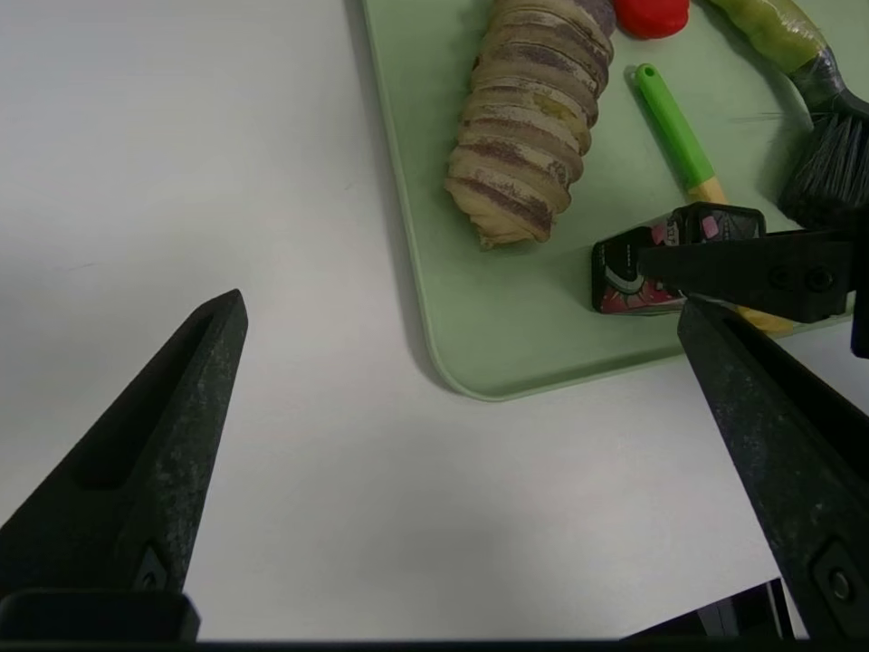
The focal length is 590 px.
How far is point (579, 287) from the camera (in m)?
0.32
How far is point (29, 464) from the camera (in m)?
0.24
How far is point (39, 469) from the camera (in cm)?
24.1
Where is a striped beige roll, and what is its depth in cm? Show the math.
Position in the image: (529, 136)
Endpoints: (464, 101), (590, 134)
Apparent size = √((590 - 464)² + (134 - 101)²) = 130 px
Actual size ≈ 6.4 cm
Distance from the camera = focal length · actual size / apparent size = 590 · 6.4 / 130 = 29.0 cm
